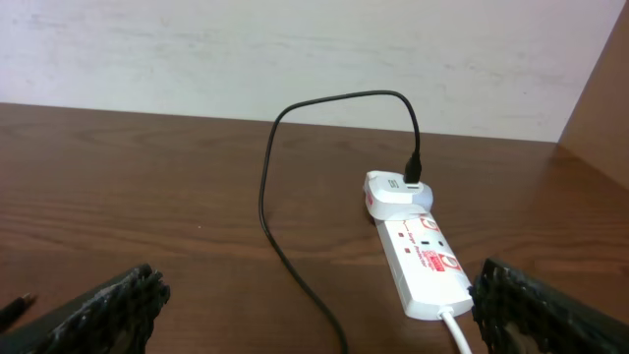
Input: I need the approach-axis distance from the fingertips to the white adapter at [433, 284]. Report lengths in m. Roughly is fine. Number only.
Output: 0.14
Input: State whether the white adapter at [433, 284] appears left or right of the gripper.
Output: right
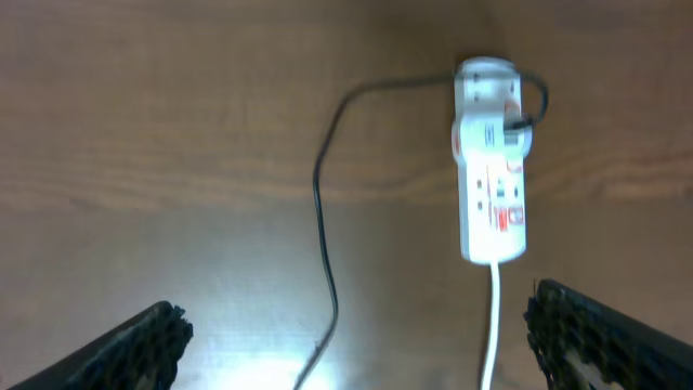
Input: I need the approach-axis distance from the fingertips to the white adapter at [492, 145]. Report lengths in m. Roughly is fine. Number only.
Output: 0.25
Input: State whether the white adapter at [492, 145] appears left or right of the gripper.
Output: right
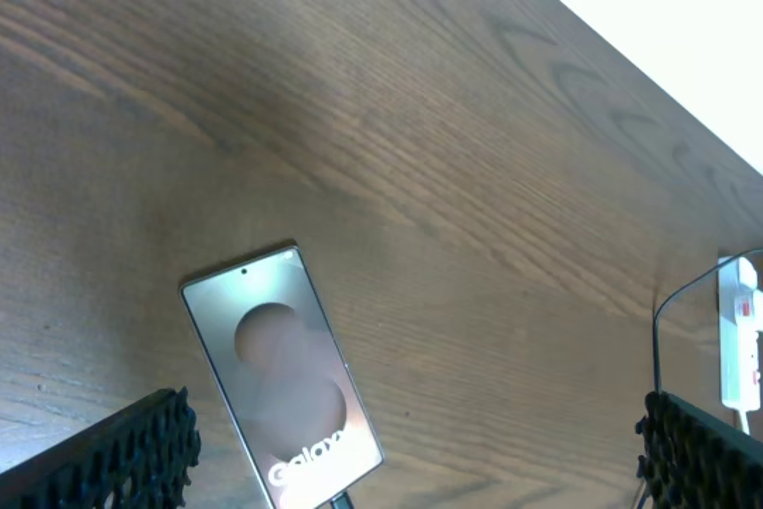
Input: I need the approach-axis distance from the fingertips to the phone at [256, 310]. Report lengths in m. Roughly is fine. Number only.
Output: 0.18
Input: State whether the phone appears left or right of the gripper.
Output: left
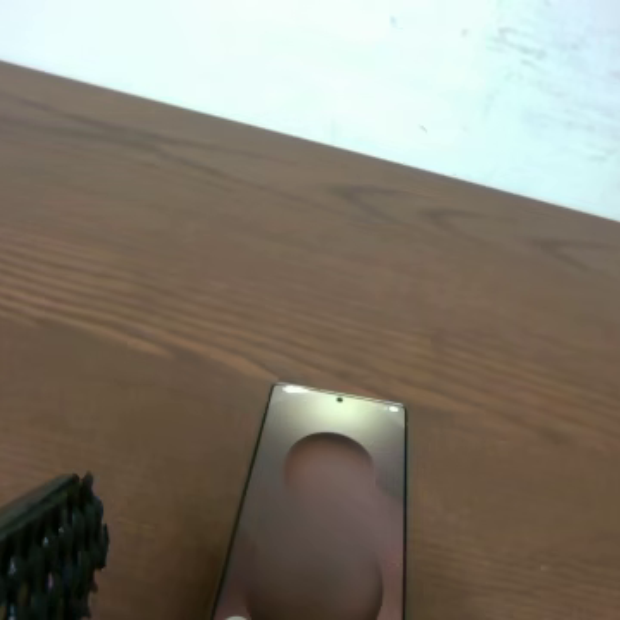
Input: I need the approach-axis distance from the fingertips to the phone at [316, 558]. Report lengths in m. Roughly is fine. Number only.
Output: 0.10
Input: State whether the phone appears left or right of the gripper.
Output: left
